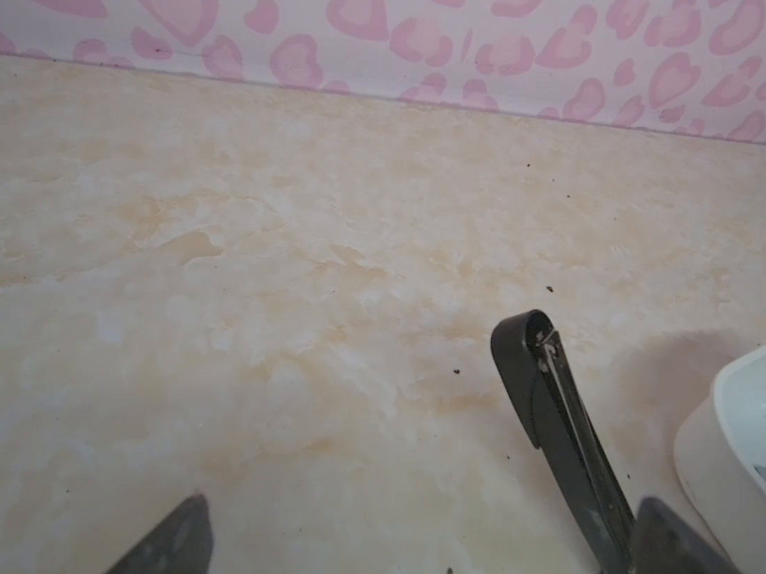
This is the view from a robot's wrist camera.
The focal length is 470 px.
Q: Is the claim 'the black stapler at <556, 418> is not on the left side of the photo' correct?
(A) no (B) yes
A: (B)
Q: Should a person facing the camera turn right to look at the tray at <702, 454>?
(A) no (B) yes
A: (A)
